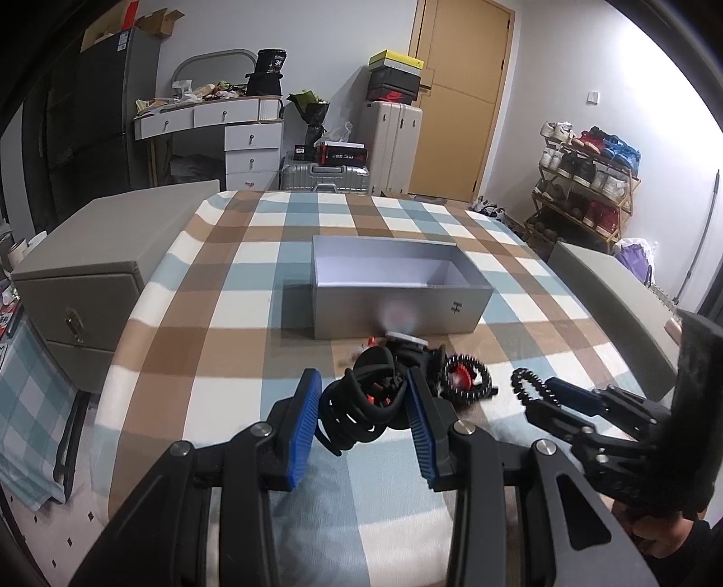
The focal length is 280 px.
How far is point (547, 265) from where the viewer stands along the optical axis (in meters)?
0.552

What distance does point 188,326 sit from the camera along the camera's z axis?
252 millimetres

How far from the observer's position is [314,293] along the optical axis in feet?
0.787

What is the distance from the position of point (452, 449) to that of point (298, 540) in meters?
0.137

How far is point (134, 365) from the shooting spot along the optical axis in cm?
19.8

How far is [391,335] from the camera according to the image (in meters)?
0.252

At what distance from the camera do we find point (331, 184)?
4.500ft

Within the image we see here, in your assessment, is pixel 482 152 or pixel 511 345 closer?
pixel 511 345

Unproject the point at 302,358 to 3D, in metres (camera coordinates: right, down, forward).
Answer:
(-0.055, 0.046, 0.247)

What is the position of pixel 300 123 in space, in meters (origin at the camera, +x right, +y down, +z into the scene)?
(-0.434, -1.299, 1.607)

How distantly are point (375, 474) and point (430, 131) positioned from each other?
2.395 meters

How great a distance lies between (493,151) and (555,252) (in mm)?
2151

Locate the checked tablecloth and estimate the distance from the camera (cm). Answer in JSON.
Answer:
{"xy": [217, 334], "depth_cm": 25.2}

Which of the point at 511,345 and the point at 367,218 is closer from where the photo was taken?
the point at 511,345

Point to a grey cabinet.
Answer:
(77, 276)

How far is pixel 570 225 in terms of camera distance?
4.275 feet

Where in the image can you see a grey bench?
(606, 289)

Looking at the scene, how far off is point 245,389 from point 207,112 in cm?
165.1

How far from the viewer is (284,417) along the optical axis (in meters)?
0.084

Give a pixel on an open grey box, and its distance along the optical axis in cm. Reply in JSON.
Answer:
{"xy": [398, 289], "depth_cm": 24.4}

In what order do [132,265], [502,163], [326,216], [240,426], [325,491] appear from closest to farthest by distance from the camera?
1. [325,491]
2. [240,426]
3. [132,265]
4. [326,216]
5. [502,163]
